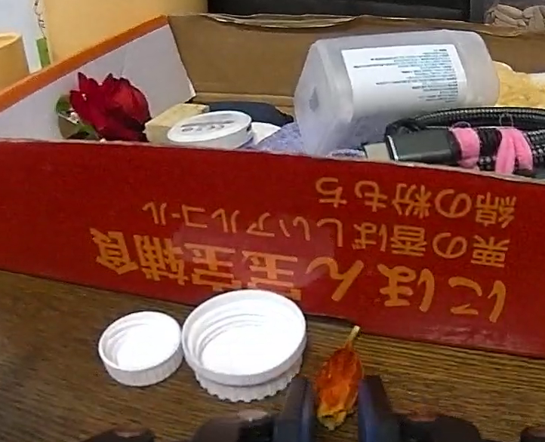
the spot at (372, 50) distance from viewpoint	233mm
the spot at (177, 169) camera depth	179mm
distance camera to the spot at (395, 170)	154mm
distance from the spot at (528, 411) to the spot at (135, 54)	319mm
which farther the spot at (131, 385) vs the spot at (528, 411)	the spot at (131, 385)
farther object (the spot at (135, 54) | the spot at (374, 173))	the spot at (135, 54)
